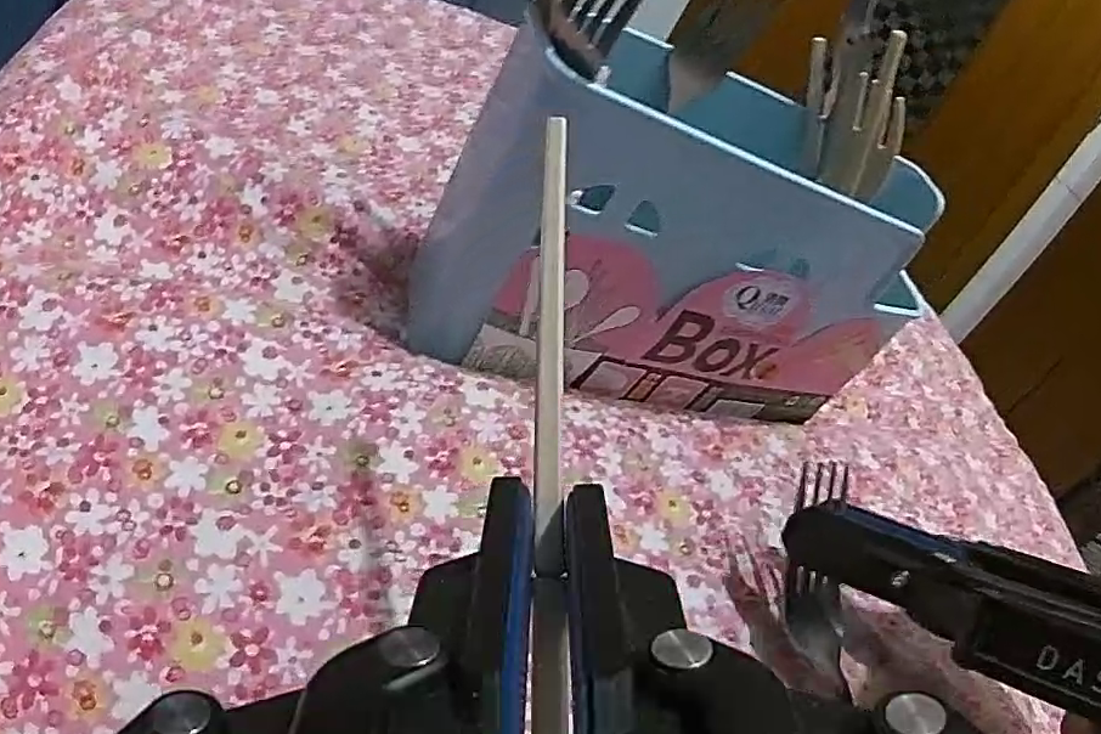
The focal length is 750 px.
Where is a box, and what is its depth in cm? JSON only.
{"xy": [726, 286], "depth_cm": 24.0}
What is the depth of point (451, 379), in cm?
24.0
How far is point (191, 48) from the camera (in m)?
0.31
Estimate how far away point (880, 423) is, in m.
0.35
